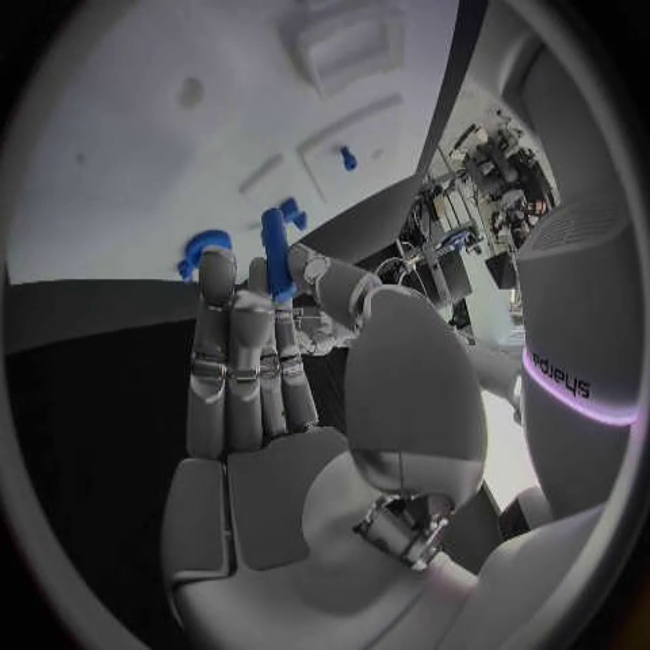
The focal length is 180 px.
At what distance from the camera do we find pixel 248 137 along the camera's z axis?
10.6cm

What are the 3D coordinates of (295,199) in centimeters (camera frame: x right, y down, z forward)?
(-3.1, -12.4, 20.5)

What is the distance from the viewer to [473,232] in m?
1.013

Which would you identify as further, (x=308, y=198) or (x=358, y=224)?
(x=358, y=224)

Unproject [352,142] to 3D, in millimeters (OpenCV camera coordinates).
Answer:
(32, -146, 147)

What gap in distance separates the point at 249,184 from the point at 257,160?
2.6cm

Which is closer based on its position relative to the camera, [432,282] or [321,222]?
[321,222]

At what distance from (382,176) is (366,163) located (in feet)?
0.188

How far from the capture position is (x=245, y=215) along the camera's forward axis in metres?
0.190

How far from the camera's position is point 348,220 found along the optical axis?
33.4cm

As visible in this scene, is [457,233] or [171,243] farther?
[457,233]

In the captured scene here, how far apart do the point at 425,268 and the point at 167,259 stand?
1431mm

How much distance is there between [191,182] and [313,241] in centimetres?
26.5

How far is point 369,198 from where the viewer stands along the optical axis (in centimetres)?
27.9

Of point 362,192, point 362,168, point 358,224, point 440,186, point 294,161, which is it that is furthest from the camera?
point 440,186

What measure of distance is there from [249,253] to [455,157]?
92.40 inches

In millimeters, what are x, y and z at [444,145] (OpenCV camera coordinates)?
(1221, -1409, 1205)

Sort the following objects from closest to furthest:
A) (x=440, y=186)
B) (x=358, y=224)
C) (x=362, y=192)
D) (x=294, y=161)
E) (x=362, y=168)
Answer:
(x=294, y=161) → (x=362, y=168) → (x=362, y=192) → (x=358, y=224) → (x=440, y=186)

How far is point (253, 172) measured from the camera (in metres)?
0.140

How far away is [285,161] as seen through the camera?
0.145 metres

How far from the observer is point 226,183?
13.5 cm

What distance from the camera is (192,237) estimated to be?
16.8 centimetres

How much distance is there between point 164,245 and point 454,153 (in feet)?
7.794
